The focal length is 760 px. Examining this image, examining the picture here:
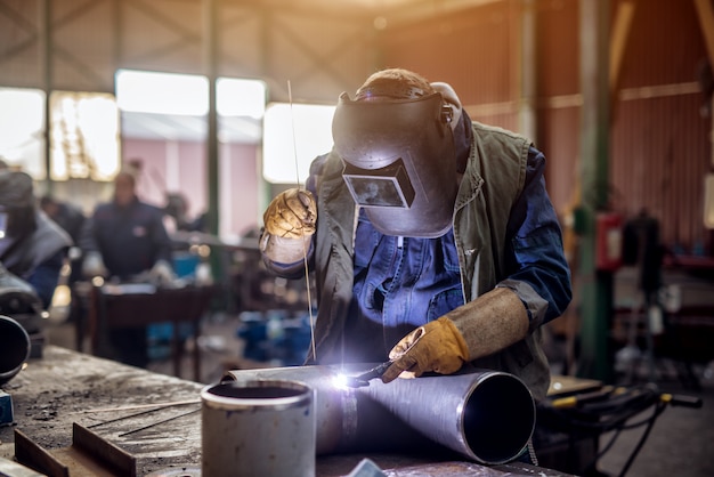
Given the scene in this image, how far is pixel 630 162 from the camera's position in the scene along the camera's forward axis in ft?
34.3

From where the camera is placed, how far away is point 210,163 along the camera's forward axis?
1031cm

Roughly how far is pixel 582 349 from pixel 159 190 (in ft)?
38.4

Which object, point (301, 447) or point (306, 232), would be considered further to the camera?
point (306, 232)

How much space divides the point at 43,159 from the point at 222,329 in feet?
14.1

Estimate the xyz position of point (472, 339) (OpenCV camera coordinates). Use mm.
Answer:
(238, 208, 1562)

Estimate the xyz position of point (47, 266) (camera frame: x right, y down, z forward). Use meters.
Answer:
(-1.36, 0.12, 3.32)

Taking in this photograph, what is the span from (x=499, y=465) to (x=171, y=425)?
759 millimetres

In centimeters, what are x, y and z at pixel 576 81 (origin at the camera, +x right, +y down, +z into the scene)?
(323, -231, 1117)

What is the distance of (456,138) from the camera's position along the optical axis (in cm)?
187

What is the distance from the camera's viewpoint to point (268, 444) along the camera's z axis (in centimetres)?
111

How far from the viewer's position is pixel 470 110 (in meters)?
12.6

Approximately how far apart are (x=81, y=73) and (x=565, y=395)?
10.9 meters

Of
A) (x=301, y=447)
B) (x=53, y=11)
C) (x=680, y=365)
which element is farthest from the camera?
(x=53, y=11)

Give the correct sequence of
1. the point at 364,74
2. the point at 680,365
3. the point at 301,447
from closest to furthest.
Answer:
the point at 301,447 → the point at 680,365 → the point at 364,74

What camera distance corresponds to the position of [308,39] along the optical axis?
13.7m

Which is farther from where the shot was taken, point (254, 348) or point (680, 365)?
point (680, 365)

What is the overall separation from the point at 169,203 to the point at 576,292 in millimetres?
5931

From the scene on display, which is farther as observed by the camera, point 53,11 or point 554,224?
point 53,11

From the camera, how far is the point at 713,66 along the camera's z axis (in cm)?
804

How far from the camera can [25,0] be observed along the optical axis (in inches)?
463

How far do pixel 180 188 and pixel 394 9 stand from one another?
654 cm

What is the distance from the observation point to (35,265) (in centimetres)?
323
